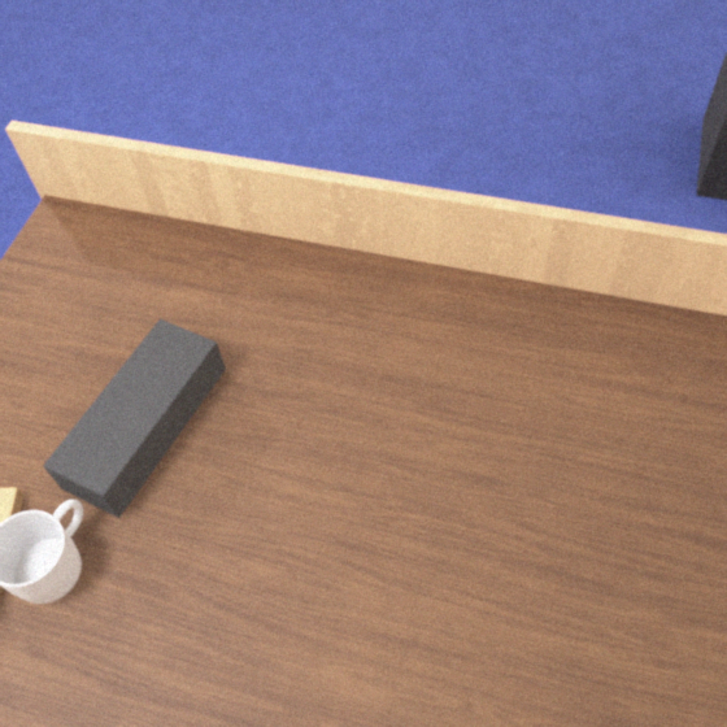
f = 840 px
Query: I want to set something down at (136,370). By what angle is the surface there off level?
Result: 0 degrees
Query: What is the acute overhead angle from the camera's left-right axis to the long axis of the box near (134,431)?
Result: 63 degrees
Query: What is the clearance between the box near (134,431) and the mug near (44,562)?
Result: 0.013 m
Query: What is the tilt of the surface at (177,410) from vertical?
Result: 0 degrees
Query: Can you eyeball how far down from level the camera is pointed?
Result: 56 degrees
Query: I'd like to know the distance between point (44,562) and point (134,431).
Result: 0.192 m
